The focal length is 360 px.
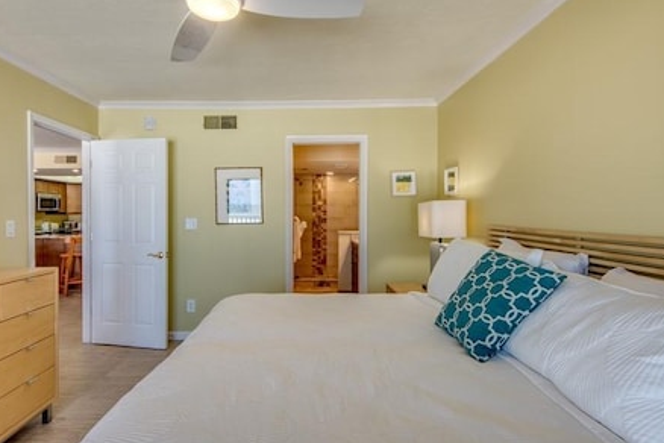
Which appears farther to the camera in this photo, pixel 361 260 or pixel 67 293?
pixel 67 293

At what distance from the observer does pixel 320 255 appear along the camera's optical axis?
7.48m

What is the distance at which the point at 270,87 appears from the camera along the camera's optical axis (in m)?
3.18

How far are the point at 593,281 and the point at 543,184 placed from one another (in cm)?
91

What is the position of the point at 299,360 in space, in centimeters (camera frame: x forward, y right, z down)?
(133, -13, 52)

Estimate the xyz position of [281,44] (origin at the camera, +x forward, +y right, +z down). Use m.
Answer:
(2.39, -0.36, -1.18)

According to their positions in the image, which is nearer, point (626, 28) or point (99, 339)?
point (626, 28)

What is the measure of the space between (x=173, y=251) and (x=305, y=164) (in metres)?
3.05

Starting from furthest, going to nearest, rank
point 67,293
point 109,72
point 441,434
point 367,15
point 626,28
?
point 67,293, point 109,72, point 367,15, point 626,28, point 441,434

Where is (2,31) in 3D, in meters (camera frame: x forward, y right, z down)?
(2.02, -2.04, -1.17)

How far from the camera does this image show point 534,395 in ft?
3.77

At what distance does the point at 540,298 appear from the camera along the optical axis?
4.58ft

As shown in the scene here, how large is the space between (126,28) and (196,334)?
1.88 m

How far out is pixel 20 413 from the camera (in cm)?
181

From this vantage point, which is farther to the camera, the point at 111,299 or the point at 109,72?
the point at 111,299

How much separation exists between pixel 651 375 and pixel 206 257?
3381 mm

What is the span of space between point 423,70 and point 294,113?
1.32 meters

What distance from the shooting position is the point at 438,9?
206 cm

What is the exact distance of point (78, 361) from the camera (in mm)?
2899

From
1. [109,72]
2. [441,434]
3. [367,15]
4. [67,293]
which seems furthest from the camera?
[67,293]

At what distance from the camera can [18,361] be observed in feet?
5.93

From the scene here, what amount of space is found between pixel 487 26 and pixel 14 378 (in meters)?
3.37

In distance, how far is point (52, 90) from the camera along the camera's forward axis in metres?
2.76
